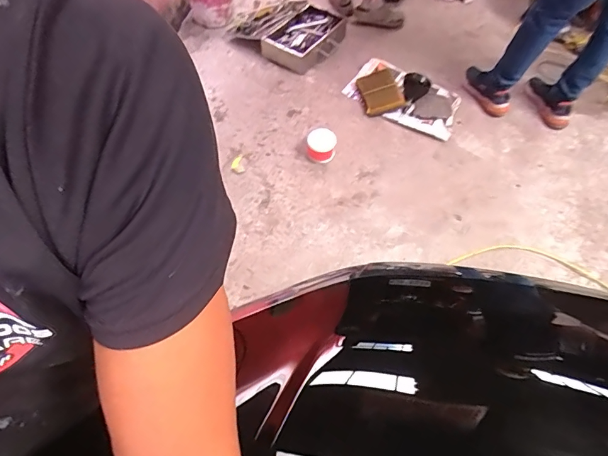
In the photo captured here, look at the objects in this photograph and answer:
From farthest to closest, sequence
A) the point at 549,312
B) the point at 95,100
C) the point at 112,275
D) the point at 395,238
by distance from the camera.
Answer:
the point at 395,238 > the point at 549,312 > the point at 112,275 > the point at 95,100

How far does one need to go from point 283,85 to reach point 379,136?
1.901ft

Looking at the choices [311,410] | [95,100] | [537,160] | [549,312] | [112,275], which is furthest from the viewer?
[537,160]

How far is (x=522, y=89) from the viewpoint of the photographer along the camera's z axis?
194.1 cm

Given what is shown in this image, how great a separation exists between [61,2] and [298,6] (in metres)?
2.549

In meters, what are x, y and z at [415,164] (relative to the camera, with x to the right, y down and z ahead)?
(0.480, -0.276, 1.754)

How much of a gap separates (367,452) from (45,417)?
2.715ft

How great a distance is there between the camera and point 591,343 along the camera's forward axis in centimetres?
75.2

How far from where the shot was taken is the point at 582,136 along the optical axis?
184.5cm

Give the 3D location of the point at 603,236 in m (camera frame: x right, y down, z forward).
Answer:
(1.123, 0.032, 1.521)

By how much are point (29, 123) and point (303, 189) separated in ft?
4.931

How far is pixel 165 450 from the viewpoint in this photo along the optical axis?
0.719 ft

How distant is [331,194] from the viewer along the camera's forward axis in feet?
5.385

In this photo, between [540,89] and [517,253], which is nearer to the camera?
[517,253]

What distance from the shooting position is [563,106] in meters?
1.731

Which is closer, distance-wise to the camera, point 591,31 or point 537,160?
point 537,160

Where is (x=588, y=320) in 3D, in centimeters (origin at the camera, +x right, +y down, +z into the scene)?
(53.5, 17.4, 76.5)

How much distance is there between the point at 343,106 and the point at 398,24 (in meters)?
0.723

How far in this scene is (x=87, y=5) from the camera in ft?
0.545

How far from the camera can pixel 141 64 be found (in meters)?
0.172

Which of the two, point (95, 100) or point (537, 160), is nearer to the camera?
point (95, 100)

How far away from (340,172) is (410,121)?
0.448 meters

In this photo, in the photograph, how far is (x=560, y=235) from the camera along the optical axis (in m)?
1.534
